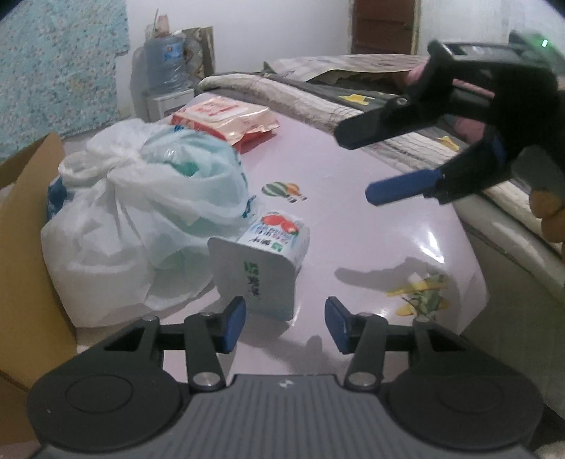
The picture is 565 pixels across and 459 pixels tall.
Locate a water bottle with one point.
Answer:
(164, 60)

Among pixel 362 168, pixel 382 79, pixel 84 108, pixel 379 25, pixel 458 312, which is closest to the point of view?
pixel 458 312

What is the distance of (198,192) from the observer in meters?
0.187

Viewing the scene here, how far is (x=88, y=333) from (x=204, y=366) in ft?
0.601

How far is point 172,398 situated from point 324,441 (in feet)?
0.115

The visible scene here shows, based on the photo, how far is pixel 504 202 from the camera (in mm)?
244

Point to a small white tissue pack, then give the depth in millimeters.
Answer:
[265,261], 157 millimeters

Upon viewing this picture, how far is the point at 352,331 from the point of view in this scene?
9.9 centimetres

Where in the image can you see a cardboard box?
(25, 268)

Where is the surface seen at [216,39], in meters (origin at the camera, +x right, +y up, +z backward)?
(-0.492, 1.455, -1.441)

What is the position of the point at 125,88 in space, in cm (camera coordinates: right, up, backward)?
(-105.6, 101.4, -129.9)

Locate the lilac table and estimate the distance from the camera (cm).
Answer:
(353, 219), 26.6 cm

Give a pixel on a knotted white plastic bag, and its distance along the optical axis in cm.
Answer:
[141, 212], 17.1 cm

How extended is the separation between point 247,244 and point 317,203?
0.144m

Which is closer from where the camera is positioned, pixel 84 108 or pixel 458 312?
pixel 458 312

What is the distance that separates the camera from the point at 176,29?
3.943ft

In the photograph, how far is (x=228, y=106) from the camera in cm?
40.8

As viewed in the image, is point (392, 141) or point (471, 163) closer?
point (471, 163)

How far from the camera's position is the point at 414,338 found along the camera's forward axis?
8.0 centimetres

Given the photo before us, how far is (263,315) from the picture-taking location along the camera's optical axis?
0.624 ft

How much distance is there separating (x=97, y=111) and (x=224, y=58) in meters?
0.980

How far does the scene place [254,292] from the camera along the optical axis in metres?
0.177

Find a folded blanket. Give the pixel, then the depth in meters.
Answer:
(318, 95), 0.455 meters
